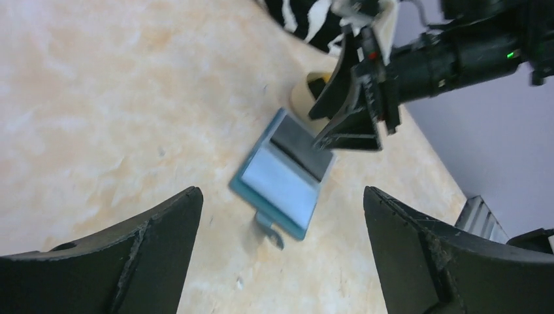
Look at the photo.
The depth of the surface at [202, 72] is 34.9 cm.
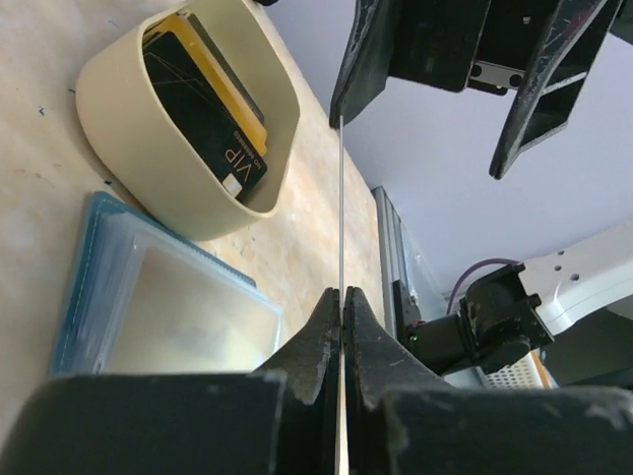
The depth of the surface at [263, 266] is 28.6 cm.
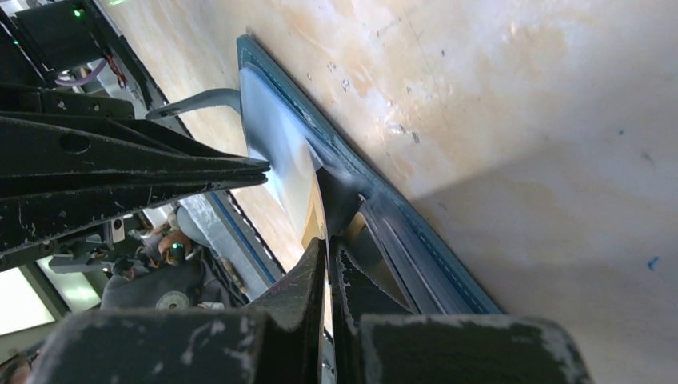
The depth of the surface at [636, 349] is 7.5 cm.
